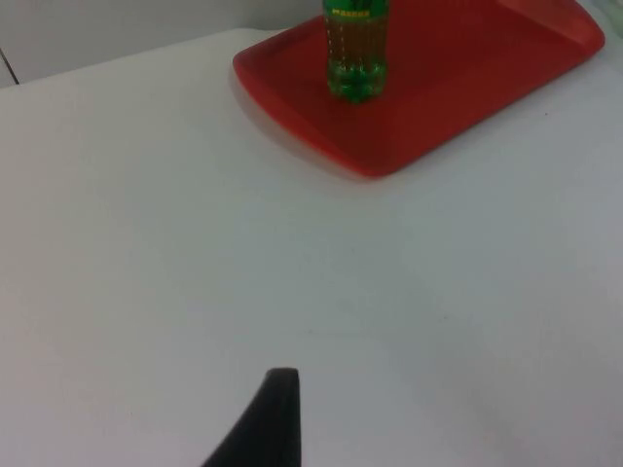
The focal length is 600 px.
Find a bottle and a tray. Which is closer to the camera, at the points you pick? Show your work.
Bottle: at (355, 23), depth ≈ 56.3 cm
Tray: at (463, 57), depth ≈ 67.7 cm
Depths: 56.3 < 67.7
Closer to the camera: bottle
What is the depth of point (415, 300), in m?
0.471
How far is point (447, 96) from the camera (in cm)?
63.2
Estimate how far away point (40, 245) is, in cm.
53.1
